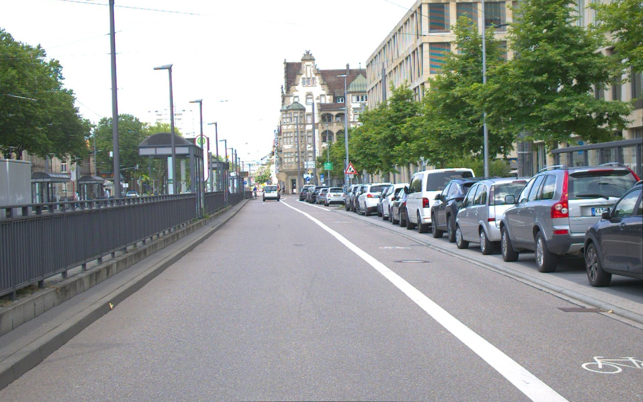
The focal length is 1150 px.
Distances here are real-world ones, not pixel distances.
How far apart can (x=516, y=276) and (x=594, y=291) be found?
3629 mm

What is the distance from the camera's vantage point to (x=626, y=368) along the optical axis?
9159 mm

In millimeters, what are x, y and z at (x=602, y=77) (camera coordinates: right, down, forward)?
(9080, -3802, 36775)

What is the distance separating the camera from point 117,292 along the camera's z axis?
1465 centimetres

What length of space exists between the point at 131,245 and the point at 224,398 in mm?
12056

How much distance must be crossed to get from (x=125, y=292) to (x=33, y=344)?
5.07m

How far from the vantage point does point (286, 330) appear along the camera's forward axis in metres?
11.6

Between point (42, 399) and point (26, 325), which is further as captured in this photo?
point (26, 325)

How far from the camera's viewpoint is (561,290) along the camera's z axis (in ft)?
54.9

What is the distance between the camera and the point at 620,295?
15.3 m

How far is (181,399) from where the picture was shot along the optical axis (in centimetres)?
767

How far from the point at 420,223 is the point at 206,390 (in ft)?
99.6

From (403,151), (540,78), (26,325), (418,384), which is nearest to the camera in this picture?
(418,384)

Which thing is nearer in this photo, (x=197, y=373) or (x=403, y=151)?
(x=197, y=373)

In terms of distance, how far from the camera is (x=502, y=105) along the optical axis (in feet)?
124

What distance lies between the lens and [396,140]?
73425mm

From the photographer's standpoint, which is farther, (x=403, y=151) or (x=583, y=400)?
(x=403, y=151)

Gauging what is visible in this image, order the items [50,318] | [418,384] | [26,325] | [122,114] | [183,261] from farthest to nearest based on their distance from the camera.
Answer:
1. [183,261]
2. [122,114]
3. [50,318]
4. [26,325]
5. [418,384]

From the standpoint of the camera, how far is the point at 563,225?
60.5 feet

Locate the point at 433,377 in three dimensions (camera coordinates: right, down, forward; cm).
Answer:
(87, 136, 875)

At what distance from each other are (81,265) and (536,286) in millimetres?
6849

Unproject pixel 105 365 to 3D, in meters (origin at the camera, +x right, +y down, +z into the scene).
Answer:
(-1.72, 1.34, 9.21)

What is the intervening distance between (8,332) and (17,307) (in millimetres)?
510
